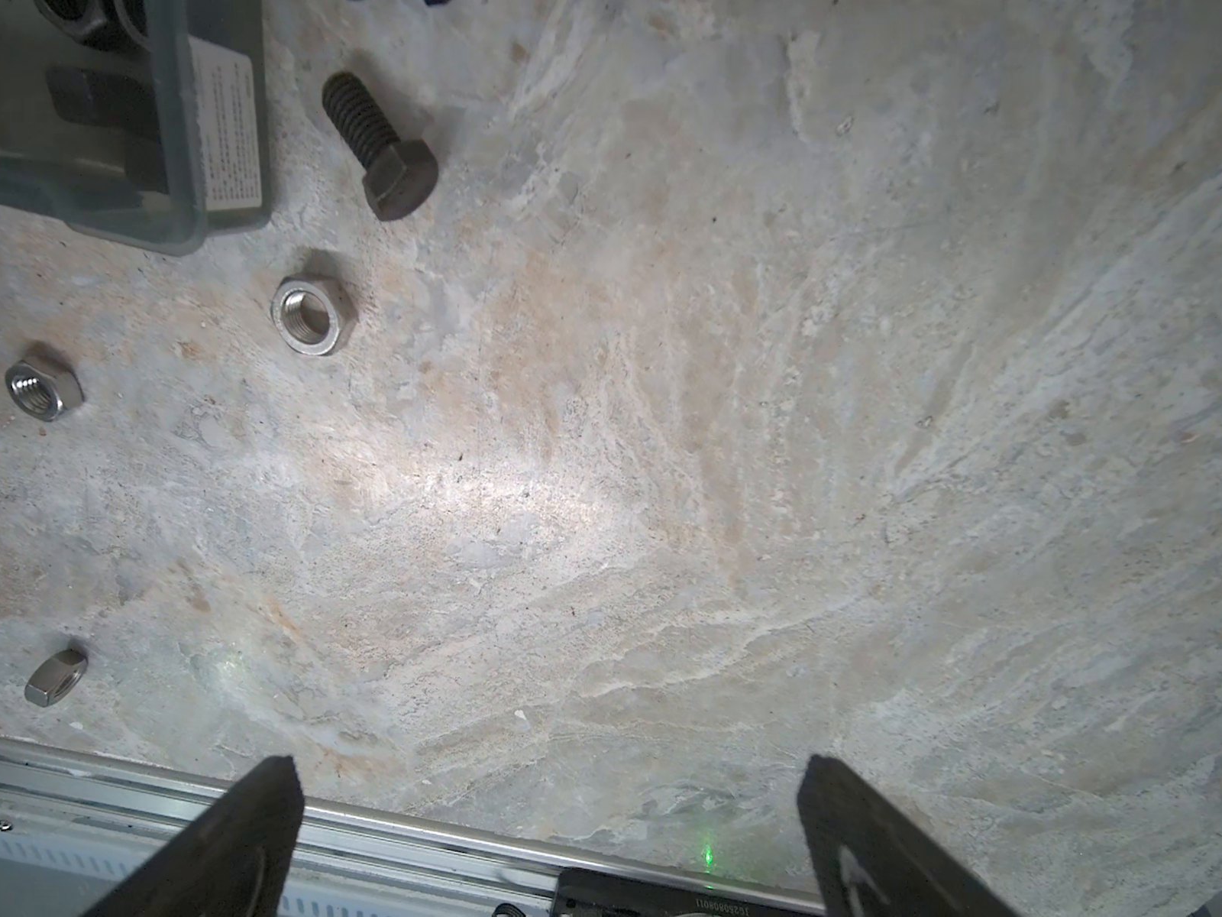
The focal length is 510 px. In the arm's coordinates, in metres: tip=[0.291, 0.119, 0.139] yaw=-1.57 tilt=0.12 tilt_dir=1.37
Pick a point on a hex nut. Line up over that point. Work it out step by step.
Hex nut: at (313, 314)
Spot straight below the gripper: (577, 485)
Offset right in the picture ~ -0.097 m
Offset up in the picture ~ 0.061 m
Picture right, in the arm's axes = (cos(yaw), sin(yaw)) = (cos(-1.57), sin(-1.57)) = (0.001, -1.000)
Picture up, in the arm's axes = (-sin(yaw), cos(yaw)) = (1.000, 0.001)
Move = offset right * picture right + offset up * picture up = -0.097 * (0.001, -1.000) + 0.061 * (1.000, 0.001) = (0.061, 0.097) m
New position = tip + move = (0.291, 0.119) + (0.061, 0.097) = (0.352, 0.216) m
Distance to move = sqrt(0.061**2 + 0.097**2) = 0.115 m
Lined up before the move (within 0.02 m)? 0.115 >= 0.02, so no
